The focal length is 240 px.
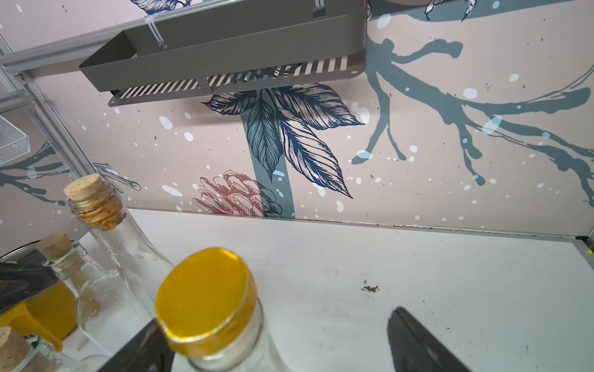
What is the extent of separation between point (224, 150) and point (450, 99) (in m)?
0.456

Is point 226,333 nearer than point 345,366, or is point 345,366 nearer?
point 226,333

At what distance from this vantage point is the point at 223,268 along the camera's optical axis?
0.249ft

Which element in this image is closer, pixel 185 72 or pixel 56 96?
pixel 185 72

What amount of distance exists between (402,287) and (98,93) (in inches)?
30.16

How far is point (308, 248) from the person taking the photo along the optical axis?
1.680 feet

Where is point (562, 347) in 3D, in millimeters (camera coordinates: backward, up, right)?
(-335, -197, 346)

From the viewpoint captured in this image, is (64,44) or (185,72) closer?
(185,72)

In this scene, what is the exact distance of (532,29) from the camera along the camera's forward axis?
0.332m

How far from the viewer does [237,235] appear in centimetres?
56.9

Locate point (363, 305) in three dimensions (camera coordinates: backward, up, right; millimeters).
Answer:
(-406, -186, 110)

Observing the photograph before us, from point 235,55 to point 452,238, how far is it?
0.491 m

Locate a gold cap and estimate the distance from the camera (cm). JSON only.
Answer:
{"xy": [205, 297], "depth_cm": 6.9}

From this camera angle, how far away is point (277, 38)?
0.820 ft

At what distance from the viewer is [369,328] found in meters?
0.379

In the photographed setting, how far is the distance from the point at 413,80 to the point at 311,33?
234 mm

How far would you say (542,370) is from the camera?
319 millimetres

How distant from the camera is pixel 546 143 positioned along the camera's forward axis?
402 mm
